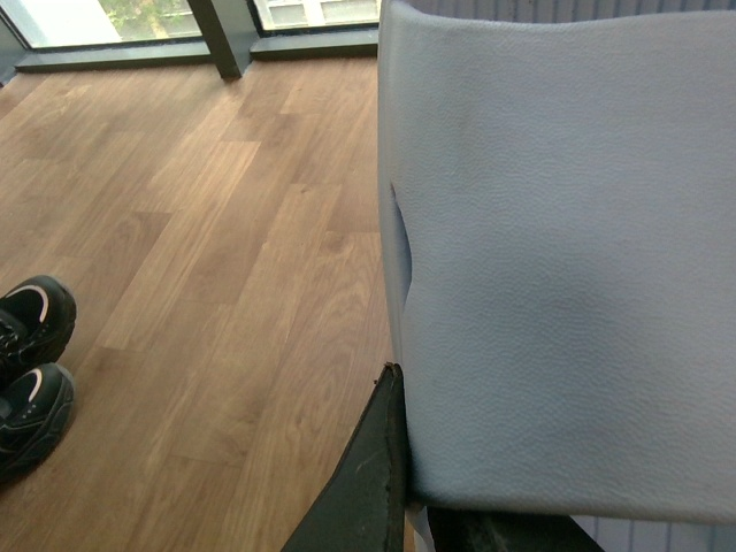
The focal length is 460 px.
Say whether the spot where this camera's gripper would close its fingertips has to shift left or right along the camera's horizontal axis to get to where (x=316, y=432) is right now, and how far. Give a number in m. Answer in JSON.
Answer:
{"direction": "left", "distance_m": 0.069}

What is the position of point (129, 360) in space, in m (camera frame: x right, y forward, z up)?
(-0.346, 0.663, -0.114)

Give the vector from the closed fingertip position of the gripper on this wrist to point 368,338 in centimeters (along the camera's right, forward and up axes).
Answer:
(-0.8, 50.5, -5.3)

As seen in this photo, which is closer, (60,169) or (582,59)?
(582,59)

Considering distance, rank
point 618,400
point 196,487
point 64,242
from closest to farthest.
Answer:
point 618,400, point 196,487, point 64,242

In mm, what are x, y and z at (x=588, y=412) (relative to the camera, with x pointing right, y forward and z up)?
(29, 61, -17)

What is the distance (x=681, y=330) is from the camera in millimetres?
61

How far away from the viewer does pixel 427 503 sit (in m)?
0.07

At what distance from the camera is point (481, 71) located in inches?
2.83

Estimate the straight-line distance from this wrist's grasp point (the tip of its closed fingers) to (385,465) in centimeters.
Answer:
3.7

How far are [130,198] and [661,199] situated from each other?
3.289ft

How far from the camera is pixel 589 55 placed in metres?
0.07

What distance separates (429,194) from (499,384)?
3.1 centimetres

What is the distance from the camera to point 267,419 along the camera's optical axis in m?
0.56

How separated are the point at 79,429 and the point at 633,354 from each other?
28.13 inches

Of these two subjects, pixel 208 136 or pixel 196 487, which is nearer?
pixel 196 487

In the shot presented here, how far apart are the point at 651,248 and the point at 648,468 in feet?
0.10

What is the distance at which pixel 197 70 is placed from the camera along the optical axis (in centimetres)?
122.8

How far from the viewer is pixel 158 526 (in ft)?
1.68

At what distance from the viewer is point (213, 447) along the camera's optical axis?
55.5 centimetres

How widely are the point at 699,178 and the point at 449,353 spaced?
0.04 m

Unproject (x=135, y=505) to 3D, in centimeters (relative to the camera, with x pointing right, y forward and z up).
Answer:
(-27.2, 53.2, -26.1)

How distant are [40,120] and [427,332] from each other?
1486mm

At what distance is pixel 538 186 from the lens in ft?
0.22

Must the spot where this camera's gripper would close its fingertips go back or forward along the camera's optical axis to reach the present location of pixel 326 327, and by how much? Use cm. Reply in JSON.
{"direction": "forward", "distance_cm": 53.1}

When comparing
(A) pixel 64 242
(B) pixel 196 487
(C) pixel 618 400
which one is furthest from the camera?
(A) pixel 64 242

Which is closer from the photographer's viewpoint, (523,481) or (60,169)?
(523,481)
